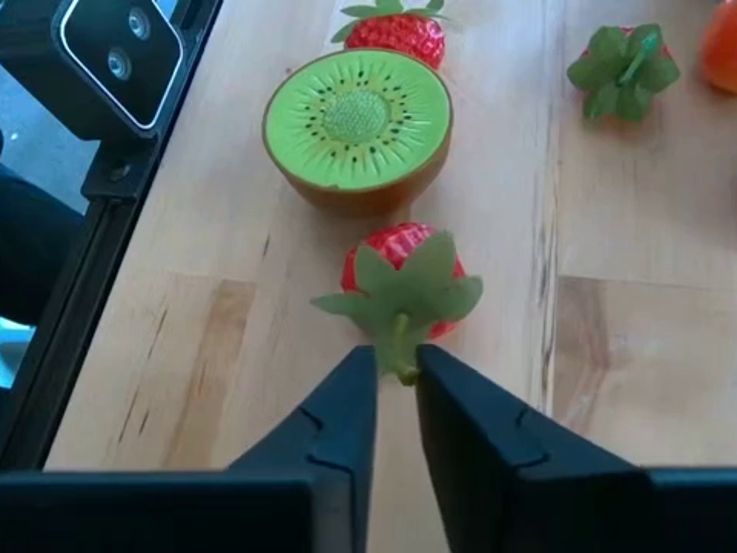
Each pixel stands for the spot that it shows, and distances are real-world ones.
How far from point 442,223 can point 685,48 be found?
10.0cm

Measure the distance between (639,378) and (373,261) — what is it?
7.2 cm

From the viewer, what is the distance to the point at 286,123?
0.446 ft

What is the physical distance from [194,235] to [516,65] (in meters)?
0.124

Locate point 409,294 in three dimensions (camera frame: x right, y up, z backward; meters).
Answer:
(0.010, -0.004, -0.125)

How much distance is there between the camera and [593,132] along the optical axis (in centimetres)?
15.6

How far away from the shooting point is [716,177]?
14.3 cm

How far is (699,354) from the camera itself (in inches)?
4.92

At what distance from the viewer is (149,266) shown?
0.161m

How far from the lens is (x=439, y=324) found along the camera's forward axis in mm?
127

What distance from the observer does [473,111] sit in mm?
167

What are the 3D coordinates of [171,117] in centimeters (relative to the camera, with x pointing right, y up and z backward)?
(-7.4, 6.0, -18.4)

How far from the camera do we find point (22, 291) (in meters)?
0.488

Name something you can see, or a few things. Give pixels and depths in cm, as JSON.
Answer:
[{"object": "strawberry", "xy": [403, 280], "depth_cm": 12.6}]

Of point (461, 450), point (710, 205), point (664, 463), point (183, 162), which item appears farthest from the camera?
point (183, 162)

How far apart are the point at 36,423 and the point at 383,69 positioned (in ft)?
0.477

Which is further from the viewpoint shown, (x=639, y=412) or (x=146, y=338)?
(x=146, y=338)

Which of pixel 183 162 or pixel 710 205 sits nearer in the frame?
pixel 710 205
